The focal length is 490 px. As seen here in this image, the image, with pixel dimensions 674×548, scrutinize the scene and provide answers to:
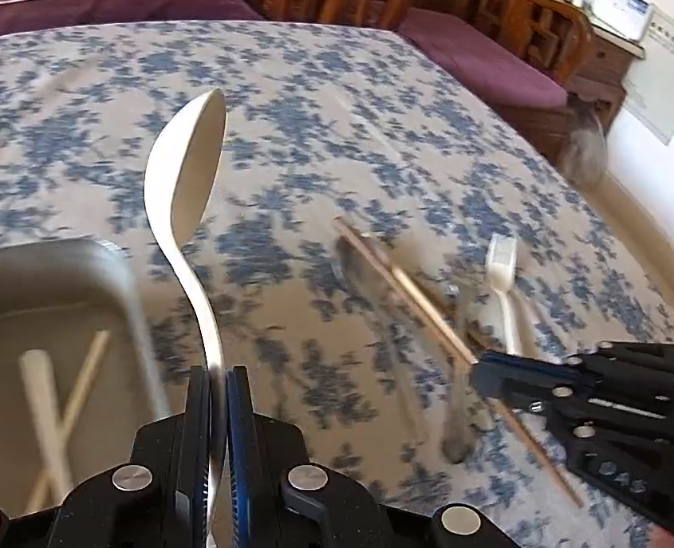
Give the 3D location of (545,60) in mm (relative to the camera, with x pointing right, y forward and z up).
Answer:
(659, 1280, 612)

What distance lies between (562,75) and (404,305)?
4.131 ft

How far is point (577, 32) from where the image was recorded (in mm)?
1153

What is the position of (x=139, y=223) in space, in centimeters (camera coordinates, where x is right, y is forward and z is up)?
(-13.7, 32.1, 3.5)

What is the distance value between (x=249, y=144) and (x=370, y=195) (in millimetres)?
116

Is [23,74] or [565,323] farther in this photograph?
[23,74]

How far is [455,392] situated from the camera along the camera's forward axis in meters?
0.296

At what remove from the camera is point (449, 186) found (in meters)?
0.467

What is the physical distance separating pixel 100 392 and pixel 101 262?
70 millimetres

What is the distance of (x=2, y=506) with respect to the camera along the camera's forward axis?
6.79 inches

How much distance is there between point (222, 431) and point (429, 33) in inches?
48.47

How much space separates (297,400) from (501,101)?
1.015 m

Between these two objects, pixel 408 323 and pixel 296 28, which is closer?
pixel 408 323

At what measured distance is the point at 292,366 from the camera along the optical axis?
0.281 m

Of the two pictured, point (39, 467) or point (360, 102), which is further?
point (360, 102)

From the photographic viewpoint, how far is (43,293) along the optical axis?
0.782ft

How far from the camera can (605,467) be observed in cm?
16.0

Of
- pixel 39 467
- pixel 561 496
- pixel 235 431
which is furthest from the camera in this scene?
pixel 561 496

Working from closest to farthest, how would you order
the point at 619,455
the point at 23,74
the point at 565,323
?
the point at 619,455, the point at 565,323, the point at 23,74

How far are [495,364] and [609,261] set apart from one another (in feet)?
1.106

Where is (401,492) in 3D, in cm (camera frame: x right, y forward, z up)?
(4.0, 24.7, -11.7)

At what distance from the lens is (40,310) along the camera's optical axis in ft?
0.803

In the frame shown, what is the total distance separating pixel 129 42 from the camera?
51.7 cm
